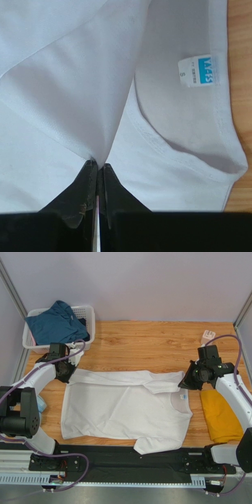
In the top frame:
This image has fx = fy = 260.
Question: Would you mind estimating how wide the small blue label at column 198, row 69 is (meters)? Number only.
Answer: 0.027

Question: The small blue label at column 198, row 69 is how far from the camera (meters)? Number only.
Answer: 0.219

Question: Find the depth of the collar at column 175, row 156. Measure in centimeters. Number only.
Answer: 26.5

